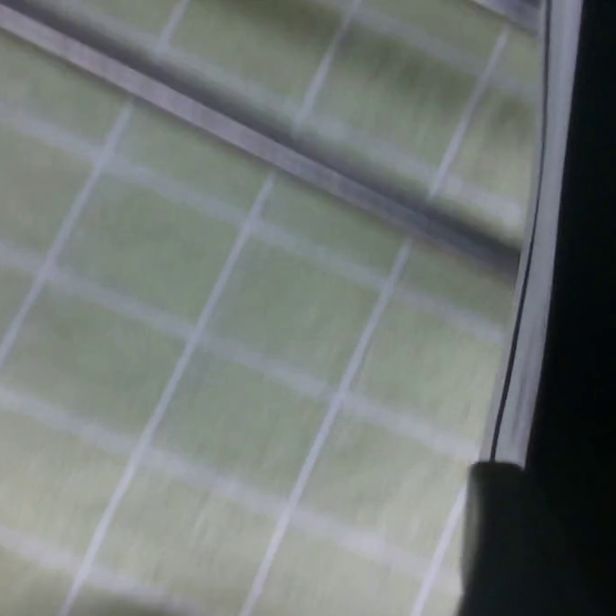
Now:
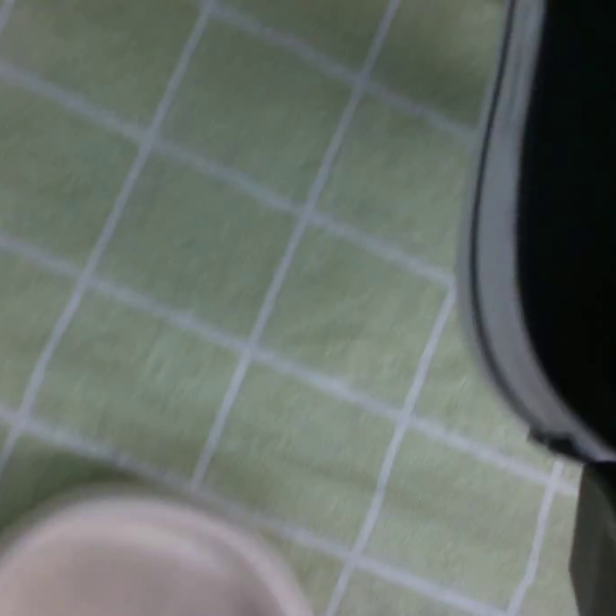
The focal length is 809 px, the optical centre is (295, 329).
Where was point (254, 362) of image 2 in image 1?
[291, 524]
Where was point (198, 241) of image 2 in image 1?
[240, 420]
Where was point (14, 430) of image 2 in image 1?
[73, 590]
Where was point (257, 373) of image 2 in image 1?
[290, 541]
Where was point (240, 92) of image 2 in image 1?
[284, 284]
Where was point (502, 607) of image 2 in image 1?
out of view
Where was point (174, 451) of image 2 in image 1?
[213, 613]
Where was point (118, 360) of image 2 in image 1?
[166, 528]
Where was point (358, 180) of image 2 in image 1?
[388, 365]
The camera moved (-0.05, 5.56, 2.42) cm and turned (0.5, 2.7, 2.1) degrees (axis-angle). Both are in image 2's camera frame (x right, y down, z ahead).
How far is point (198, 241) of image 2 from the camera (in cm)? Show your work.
In image 1: (240, 420)
Lens distortion: small
With the camera's turn undone = (240, 420) rotated by (-0.5, -2.7, -2.1) degrees = (205, 430)
Shift in y = 430 - 241 = 189 px
Pixels from centre = 430 - 329 = 101 px
Depth = (focal length × move down - pixels from centre × move ahead) / shift = (809 × 5.56 - 101 × 2.42) / 189 = (4498.04 - 244.42) / 189 = 4253.62 / 189 = 22.5 cm
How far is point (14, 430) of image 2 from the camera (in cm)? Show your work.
In image 1: (73, 590)
Lens distortion: small
With the camera's turn undone = (73, 590) rotated by (-0.5, -2.7, -2.1) degrees = (41, 610)
Shift in y = 610 - 430 = 180 px
Pixels from centre = 610 - 329 = 281 px
Depth = (focal length × move down - pixels from centre × move ahead) / shift = (809 × 5.56 - 281 × 2.42) / 180 = (4498.04 - 680.02) / 180 = 3818.02 / 180 = 21.2 cm
